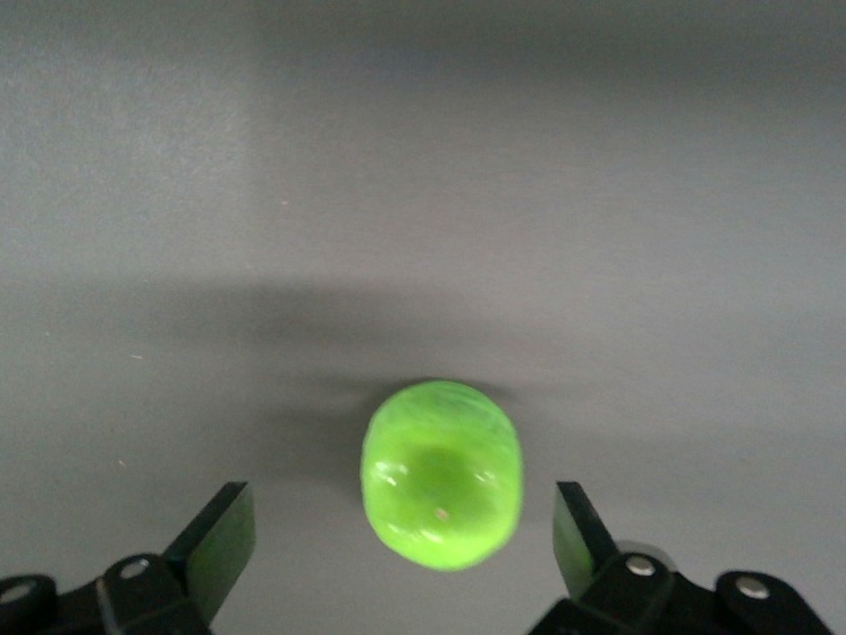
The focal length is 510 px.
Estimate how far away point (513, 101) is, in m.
0.23
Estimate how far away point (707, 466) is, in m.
0.26
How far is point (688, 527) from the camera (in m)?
0.27
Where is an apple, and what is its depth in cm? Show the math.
Position in the image: (442, 474)
Edge pixels: (441, 381), (441, 570)
Apparent span = 570 - 381 = 189 px
Physical span ≈ 7.7 cm
Depth = focal length × physical span / apparent span = 510 × 7.7 / 189 = 20.8 cm
